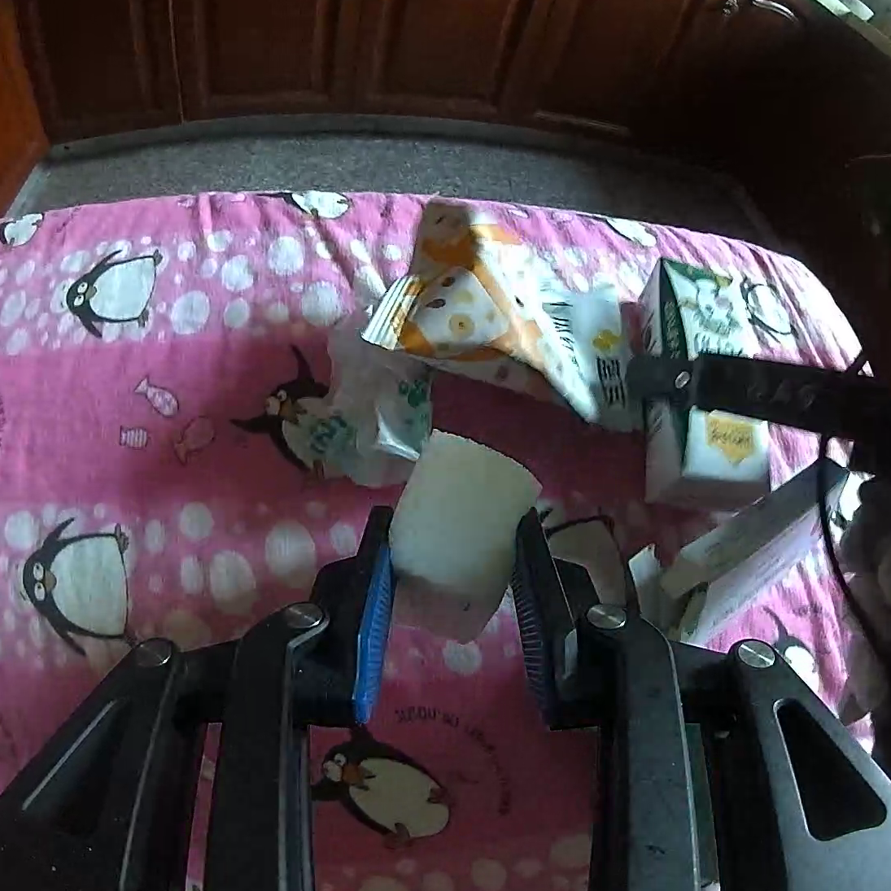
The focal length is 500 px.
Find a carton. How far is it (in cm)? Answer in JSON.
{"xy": [727, 470], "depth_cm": 17.5}
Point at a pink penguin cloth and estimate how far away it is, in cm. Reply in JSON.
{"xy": [53, 377], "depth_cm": 17.2}
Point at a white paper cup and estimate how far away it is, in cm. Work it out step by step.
Location: (460, 524)
Edges: (422, 627), (486, 447)
Span in the image = √((486 - 422)² + (627 - 447)²) = 191 px
True span ≈ 4.6 cm
Distance = focal length × true span / span in the image = 500 × 4.6 / 191 = 12.0 cm
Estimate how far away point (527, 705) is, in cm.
15.8
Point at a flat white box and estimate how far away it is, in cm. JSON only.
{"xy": [753, 556], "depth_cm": 14.9}
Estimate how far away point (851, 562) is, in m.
0.124
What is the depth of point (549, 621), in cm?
7.8
